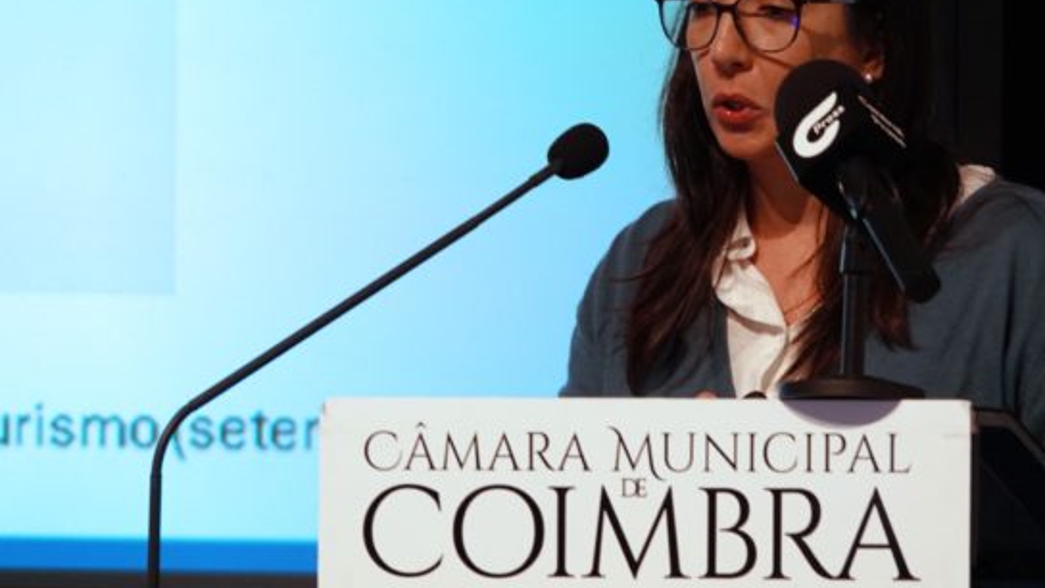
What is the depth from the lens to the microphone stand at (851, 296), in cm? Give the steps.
Opposite edges: (868, 164), (802, 401)
True span across the view ≈ 18.8 cm
Span in pixels = √((868 - 802)² + (401 - 164)²) = 246 px
Focal length ≈ 7030 px
Depth = focal length · true span / span in pixels = 7030 · 18.8 / 246 = 537.3 cm
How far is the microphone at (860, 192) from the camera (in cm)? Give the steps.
Opposite edges: (784, 79), (940, 286)
True span across the view ≈ 19.8 cm
Span in pixels = √((940 - 784)² + (286 - 79)²) = 259 px
Depth = focal length · true span / span in pixels = 7030 · 19.8 / 259 = 537.4 cm
